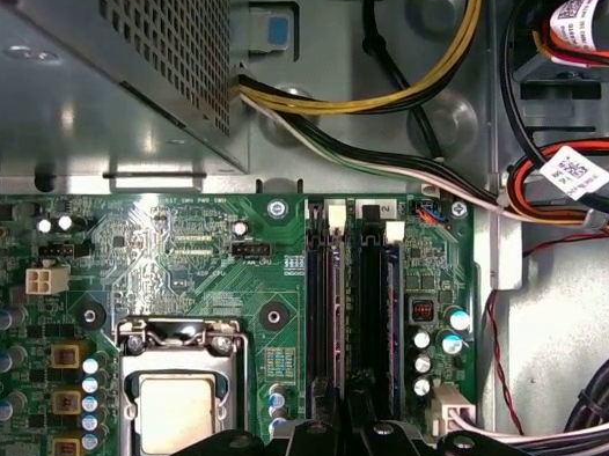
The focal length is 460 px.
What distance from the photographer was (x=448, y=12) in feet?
0.627

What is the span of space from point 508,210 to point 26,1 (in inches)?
6.36

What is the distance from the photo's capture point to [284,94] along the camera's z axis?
0.168m

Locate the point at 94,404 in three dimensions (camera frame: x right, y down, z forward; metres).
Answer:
(-0.081, 0.068, 0.179)

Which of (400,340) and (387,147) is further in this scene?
(387,147)

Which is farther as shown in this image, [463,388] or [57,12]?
[463,388]

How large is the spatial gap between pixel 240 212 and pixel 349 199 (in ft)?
0.144

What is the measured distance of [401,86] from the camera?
0.622 ft

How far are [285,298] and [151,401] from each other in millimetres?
66

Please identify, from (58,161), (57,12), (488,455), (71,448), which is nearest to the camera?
(57,12)

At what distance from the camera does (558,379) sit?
0.195 meters

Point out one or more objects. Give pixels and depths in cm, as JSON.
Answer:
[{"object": "processor socket", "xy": [181, 409], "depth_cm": 18.1}]

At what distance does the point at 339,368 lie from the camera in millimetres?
169

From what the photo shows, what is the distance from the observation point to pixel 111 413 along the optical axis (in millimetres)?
184

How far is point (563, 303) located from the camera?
0.195 m

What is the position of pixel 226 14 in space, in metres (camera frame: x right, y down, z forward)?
(-0.026, -0.070, 0.150)

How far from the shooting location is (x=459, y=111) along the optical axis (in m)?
0.190

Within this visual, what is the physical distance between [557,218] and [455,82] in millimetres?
70
